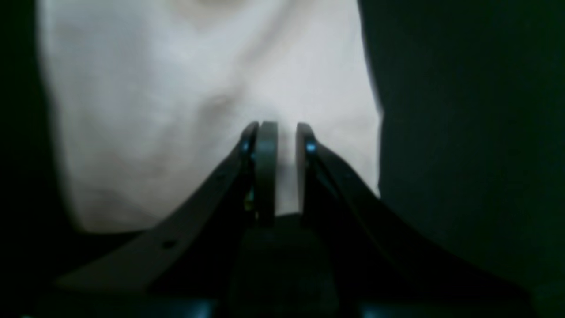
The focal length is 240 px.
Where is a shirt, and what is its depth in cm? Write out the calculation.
Position in the image: (154, 111)
Endpoints: (51, 117), (377, 101)
Size in the image = sqrt((377 - 51)^2 + (117 - 101)^2) = 326 px
Physical size ≈ 23.0 cm
Distance = focal length * physical size / size in the image = 240 * 23.0 / 326 = 16.9 cm
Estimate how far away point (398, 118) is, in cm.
15.8
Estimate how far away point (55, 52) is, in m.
0.166
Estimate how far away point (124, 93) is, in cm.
16.7
